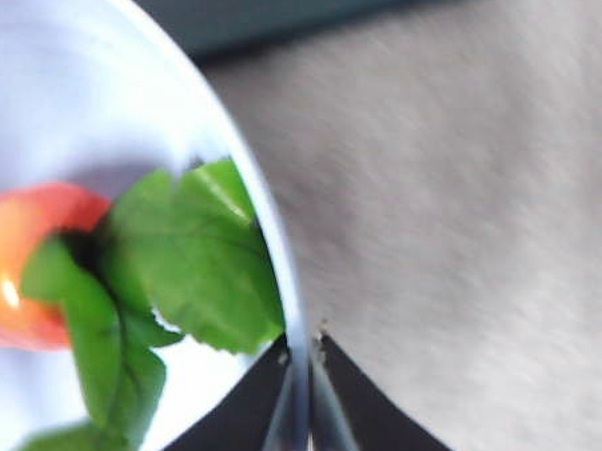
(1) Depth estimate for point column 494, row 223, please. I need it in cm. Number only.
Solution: 21.5
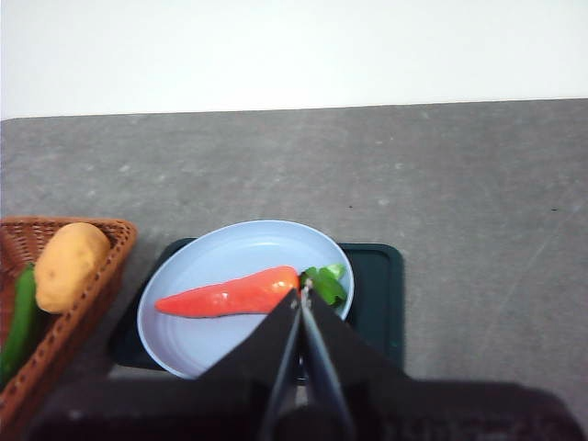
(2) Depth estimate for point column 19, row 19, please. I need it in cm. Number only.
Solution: 77.4
